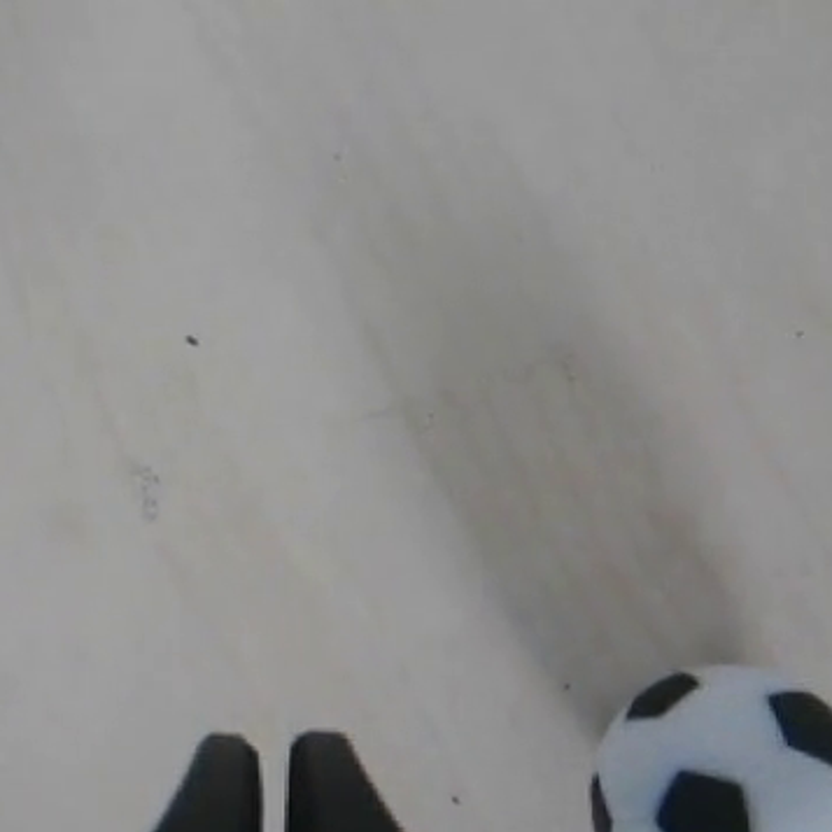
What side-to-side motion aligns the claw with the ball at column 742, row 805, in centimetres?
5.2 cm to the right, more or less.
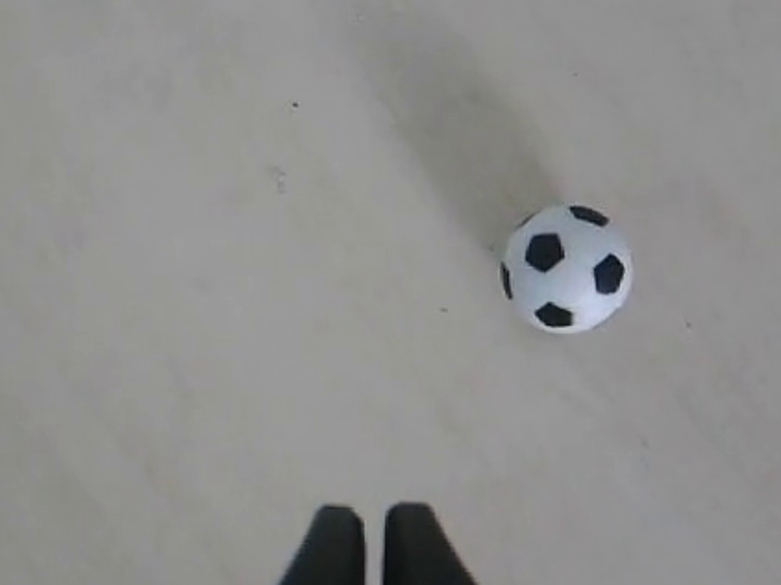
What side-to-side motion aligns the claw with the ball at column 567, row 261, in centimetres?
5.0 cm to the right, more or less.
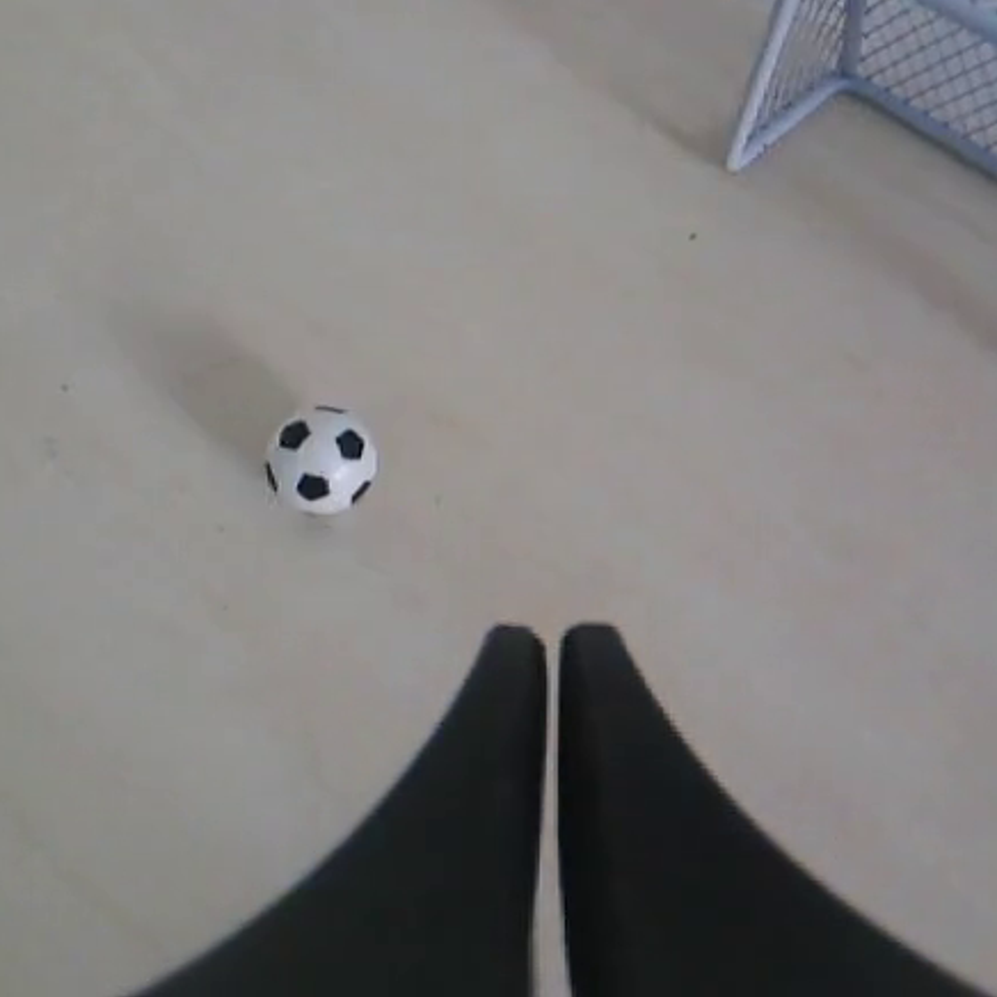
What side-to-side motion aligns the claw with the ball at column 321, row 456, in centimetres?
7.4 cm to the left, more or less.
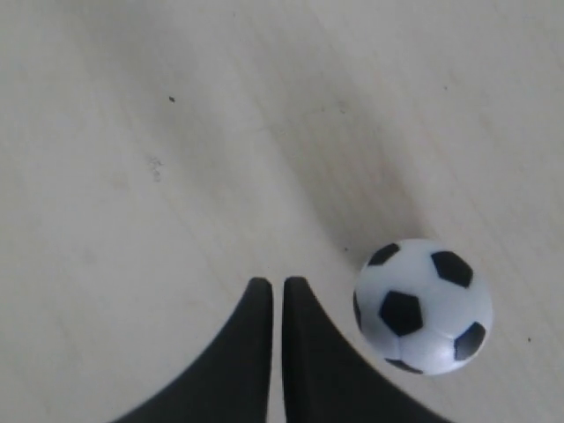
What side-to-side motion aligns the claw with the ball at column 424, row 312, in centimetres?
3.4 cm to the right, more or less.
